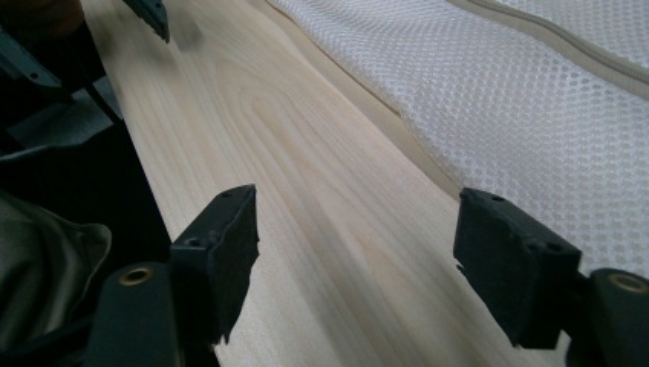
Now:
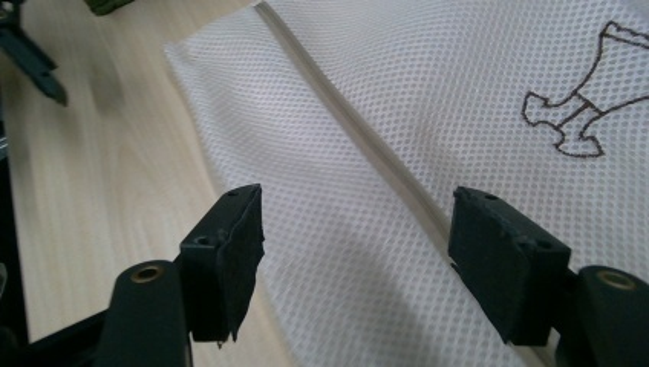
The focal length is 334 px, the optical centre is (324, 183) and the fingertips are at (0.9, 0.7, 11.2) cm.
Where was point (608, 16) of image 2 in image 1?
out of view
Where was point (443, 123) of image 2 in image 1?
out of view
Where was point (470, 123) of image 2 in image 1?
out of view
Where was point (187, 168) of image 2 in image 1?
[287, 62]
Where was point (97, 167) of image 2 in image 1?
[197, 78]
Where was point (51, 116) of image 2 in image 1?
[145, 54]
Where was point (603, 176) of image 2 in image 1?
out of view
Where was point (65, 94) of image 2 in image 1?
[167, 30]
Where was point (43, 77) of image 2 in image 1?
[156, 7]
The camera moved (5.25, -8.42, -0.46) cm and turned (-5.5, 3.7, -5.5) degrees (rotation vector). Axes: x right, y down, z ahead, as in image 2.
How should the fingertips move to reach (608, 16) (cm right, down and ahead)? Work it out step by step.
In image 1: out of view, so can't triangulate
Estimated depth ≈ 18.5 cm
Right of the camera ≈ 15.9 cm
Down from the camera ≈ -9.4 cm
Offset = (right, down, depth) - fingertips = (15.9, -9.4, 18.5) - (0.9, 0.7, 11.2) = (15.0, -10.1, 7.3) cm
Between the fingers? no
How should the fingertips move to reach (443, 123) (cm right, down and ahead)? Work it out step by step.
In image 1: out of view, so can't triangulate
Estimated depth ≈ 17.9 cm
Right of the camera = (x - centre x) · depth / focal length = (443 - 324) · 17.9 / 334 = 6.4 cm
Down from the camera = (y - centre y) · depth / focal length = (123 - 183) · 17.9 / 334 = -3.2 cm
Offset = (right, down, depth) - fingertips = (6.4, -3.2, 17.9) - (0.9, 0.7, 11.2) = (5.5, -3.9, 6.7) cm
Between the fingers? no
